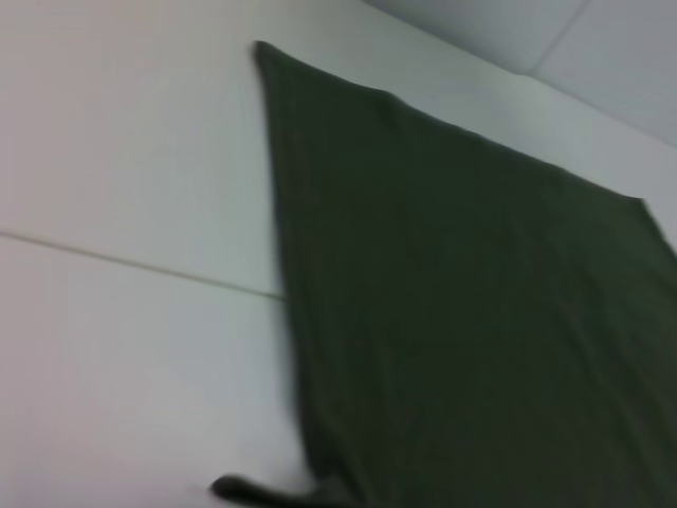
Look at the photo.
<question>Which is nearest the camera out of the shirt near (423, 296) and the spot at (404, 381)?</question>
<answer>The closer one is the spot at (404, 381).</answer>
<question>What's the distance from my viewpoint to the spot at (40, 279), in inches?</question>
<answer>11.7 inches, roughly.</answer>
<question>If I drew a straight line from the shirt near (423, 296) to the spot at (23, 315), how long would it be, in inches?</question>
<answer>The distance is about 9.7 inches.</answer>
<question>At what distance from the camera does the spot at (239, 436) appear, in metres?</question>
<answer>Somewhere near 0.293 metres.</answer>
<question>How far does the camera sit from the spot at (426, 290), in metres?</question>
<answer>The depth is 0.439 metres.</answer>
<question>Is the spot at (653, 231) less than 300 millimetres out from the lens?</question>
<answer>no</answer>
